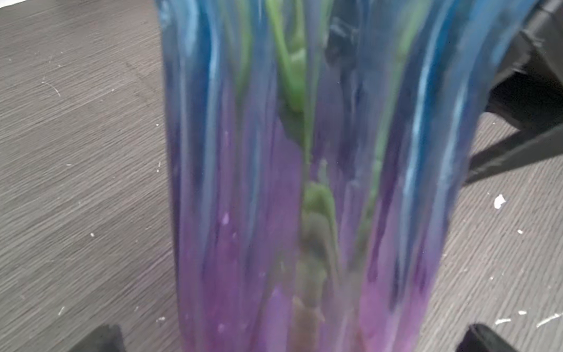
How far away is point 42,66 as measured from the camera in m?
0.325

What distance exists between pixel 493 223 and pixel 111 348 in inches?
9.02

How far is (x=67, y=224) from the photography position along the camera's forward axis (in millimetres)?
227

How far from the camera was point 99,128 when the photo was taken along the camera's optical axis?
0.913 ft

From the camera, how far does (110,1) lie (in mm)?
407

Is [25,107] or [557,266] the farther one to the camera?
[25,107]

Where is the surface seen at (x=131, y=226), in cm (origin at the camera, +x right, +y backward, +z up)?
(-9.4, -22.8, -2.9)

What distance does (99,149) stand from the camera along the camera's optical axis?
0.870 ft

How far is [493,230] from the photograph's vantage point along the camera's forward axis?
23.0 cm

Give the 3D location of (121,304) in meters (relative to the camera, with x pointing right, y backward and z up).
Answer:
(-0.087, -0.199, -0.064)

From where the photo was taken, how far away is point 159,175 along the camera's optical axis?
0.826 feet

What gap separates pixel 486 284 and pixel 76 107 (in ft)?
1.053

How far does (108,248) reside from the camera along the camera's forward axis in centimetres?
21.8

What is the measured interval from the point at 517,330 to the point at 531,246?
0.056 metres

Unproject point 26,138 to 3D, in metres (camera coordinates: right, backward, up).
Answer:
(-0.194, -0.270, 0.028)

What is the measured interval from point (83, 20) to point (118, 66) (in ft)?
0.334

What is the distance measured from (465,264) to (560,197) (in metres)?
0.096

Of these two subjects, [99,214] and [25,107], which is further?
[25,107]

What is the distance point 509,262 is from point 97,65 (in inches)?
14.29

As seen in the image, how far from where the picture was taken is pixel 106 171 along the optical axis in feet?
0.831
